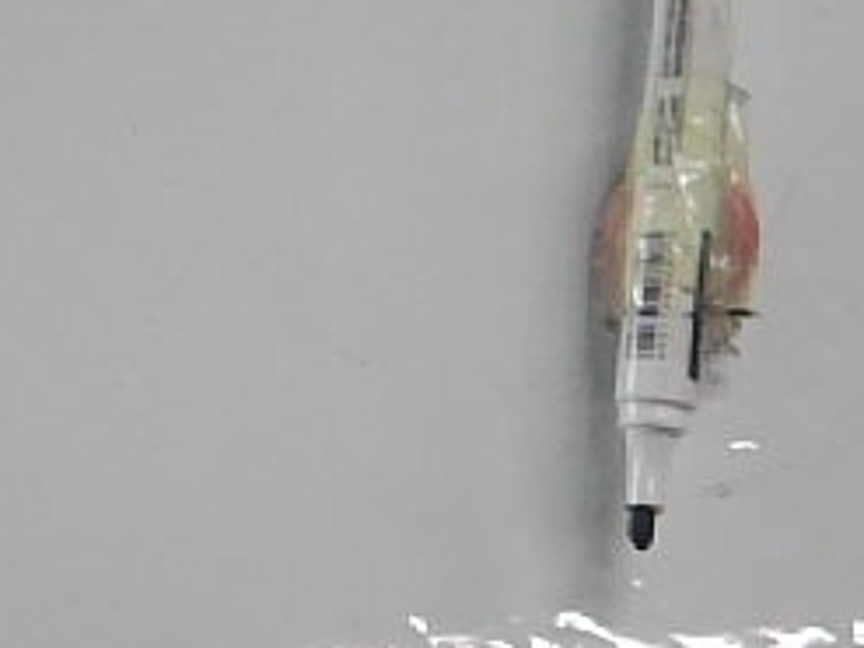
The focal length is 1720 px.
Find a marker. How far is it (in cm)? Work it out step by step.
Position in the image: (683, 225)
Opposite edges: (627, 181), (736, 185)
Span in pixels = sqrt((736 - 627)**2 + (185 - 181)**2) = 109 px
True span ~ 2.0 cm
Distance from the camera = focal length * true span / span in pixels = 1720 * 2.0 / 109 = 31.6 cm
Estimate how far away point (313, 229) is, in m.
0.334
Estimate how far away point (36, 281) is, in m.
0.329
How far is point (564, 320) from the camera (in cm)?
33.4
